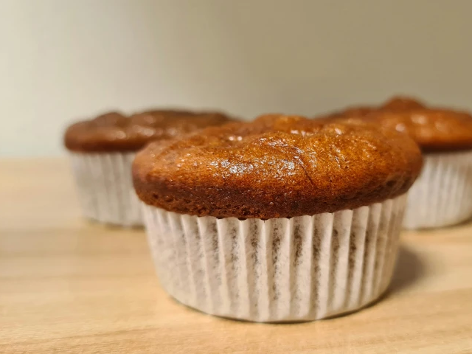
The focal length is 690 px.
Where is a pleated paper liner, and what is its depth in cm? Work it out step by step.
Pixel: (276, 262)
Endpoints: (156, 264), (395, 257)
Size in pixels = sqrt((395 - 156)**2 + (264 - 257)**2) = 239 px
Real size ~ 6.3 cm
Depth = focal length * real size / size in pixels = 690 * 6.3 / 239 = 18.2 cm
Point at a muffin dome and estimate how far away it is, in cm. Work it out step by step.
Pixel: (276, 168)
Endpoints: (133, 175), (420, 159)
Size in pixels = sqrt((420 - 133)**2 + (175 - 159)**2) = 287 px
Real size ~ 7.4 cm
Depth = focal length * real size / size in pixels = 690 * 7.4 / 287 = 17.8 cm
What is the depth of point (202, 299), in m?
0.185
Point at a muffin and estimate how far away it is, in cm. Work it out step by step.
Pixel: (276, 214)
Endpoints: (146, 226), (403, 206)
Size in pixels = sqrt((403 - 146)**2 + (226 - 206)**2) = 258 px
Real size ~ 6.7 cm
Depth = focal length * real size / size in pixels = 690 * 6.7 / 258 = 17.9 cm
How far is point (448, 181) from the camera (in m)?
0.264
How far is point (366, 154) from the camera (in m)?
0.177
